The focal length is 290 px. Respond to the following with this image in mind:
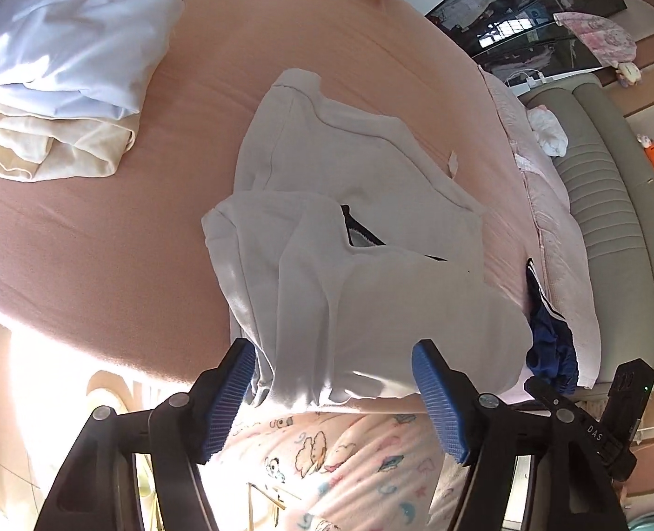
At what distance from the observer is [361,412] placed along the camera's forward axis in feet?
0.732

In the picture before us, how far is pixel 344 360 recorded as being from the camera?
16.6 cm

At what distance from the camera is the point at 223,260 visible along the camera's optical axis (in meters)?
0.158

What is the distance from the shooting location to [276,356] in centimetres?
14.2

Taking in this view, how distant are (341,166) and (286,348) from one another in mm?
180

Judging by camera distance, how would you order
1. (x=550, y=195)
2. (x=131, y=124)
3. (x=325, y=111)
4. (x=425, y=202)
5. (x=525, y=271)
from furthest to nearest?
(x=550, y=195) → (x=525, y=271) → (x=425, y=202) → (x=325, y=111) → (x=131, y=124)

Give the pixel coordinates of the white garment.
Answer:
(346, 247)

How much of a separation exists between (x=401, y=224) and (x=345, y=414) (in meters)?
0.239

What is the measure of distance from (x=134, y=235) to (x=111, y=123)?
77 millimetres

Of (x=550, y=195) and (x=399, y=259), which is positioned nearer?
(x=399, y=259)

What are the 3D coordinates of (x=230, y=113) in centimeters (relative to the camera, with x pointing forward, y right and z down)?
(22.4, -8.8, -13.8)

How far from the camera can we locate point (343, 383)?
166 mm

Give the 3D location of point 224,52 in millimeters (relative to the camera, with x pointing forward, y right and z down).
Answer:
(241, -116, -239)

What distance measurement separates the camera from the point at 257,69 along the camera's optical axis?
0.259m

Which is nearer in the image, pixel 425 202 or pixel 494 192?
pixel 425 202

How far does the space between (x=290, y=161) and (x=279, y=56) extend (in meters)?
0.184

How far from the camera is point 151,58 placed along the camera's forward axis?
121 mm

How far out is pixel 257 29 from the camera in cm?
28.3
